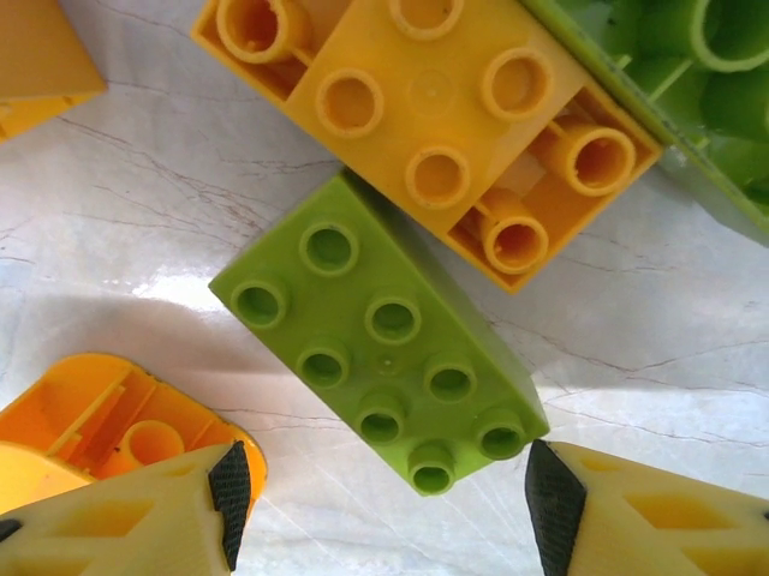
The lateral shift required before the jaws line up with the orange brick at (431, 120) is 0.6 centimetres to the right.
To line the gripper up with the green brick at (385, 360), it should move 0.0 centimetres to the left and 2.4 centimetres up.
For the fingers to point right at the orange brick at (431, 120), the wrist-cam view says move up.
